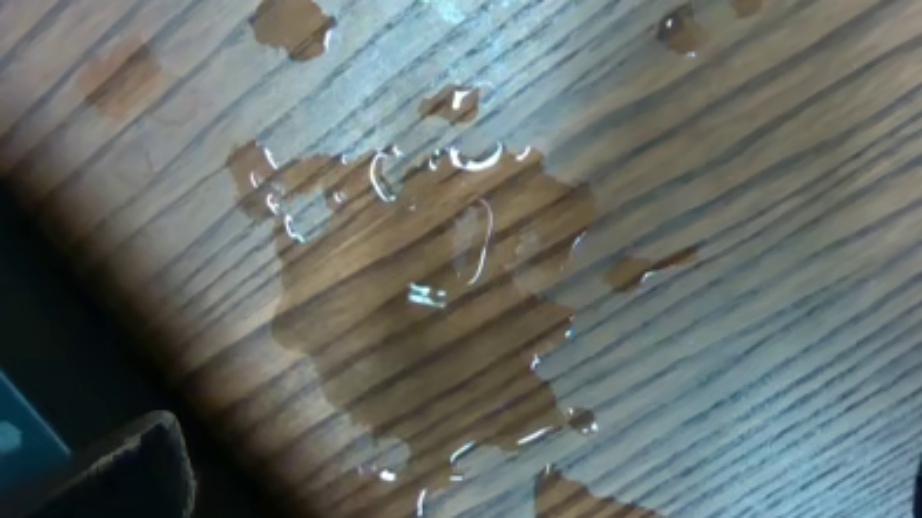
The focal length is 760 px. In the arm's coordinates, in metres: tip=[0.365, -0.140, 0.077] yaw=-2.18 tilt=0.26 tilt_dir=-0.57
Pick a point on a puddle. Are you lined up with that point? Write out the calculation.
Puddle: pixel (439, 298)
Going straight down, the gripper lands at: (554, 265)
Error right in the picture ≈ -0.027 m
Error up in the picture ≈ -0.009 m
Picture right, in the arm's axes = (cos(yaw), sin(yaw)) = (cos(-2.18), sin(-2.18)) = (-0.572, -0.820)
Picture up, in the arm's axes = (-sin(yaw), cos(yaw)) = (0.820, -0.572)
Move = error right × picture right + error up × picture up = -0.027 × (-0.572, -0.820) + (-0.009) × (0.820, -0.572) = (0.008, 0.027) m
New position = tip + move = (0.365, -0.140) + (0.008, 0.027) = (0.373, -0.113) m
Length of the move = √(0.008² + 0.027²) = 0.028 m
Lined up (within 0.02 m)? 0.028 ≥ 0.02, so no
